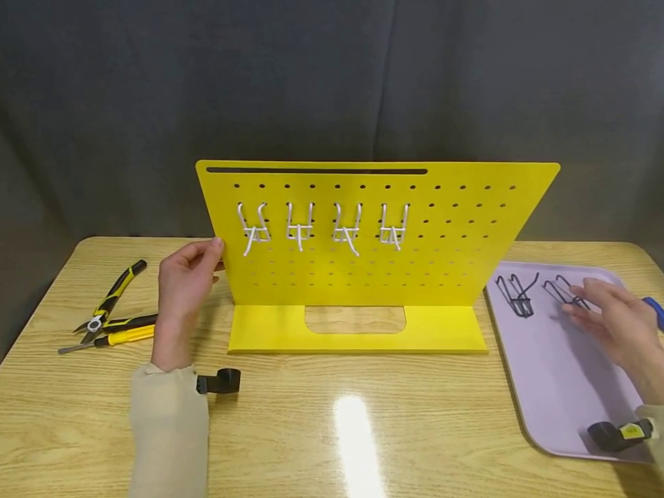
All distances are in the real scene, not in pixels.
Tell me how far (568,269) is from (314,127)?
0.477 meters

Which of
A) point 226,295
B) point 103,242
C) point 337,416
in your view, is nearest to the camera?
point 337,416

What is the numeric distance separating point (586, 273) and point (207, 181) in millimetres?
594

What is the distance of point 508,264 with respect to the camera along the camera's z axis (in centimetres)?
58.3

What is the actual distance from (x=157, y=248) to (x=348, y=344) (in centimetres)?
37.1

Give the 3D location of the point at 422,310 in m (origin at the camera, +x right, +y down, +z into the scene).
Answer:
(0.135, 0.102, 0.526)

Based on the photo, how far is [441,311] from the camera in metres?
0.525

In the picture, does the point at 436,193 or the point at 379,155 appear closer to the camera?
the point at 436,193

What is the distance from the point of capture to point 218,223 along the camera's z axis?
0.388 metres

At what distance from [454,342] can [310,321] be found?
0.203m

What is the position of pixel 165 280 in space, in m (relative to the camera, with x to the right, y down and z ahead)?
(-0.182, 0.038, 0.371)

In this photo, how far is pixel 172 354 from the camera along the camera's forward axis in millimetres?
338

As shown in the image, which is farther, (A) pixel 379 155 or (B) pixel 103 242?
(B) pixel 103 242

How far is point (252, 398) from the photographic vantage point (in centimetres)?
42.9

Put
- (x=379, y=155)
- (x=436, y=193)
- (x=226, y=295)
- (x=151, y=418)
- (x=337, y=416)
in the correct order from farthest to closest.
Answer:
(x=226, y=295) > (x=379, y=155) > (x=337, y=416) > (x=436, y=193) > (x=151, y=418)

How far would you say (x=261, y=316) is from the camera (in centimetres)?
49.8

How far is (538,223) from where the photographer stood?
0.596 metres

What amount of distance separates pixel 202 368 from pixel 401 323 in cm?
28.4

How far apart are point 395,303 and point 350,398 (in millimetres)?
160

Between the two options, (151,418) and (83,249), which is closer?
(151,418)

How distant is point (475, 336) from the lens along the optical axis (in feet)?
1.642

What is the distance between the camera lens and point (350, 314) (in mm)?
514

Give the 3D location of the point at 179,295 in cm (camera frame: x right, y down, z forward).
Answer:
(-16.0, 5.4, 35.8)
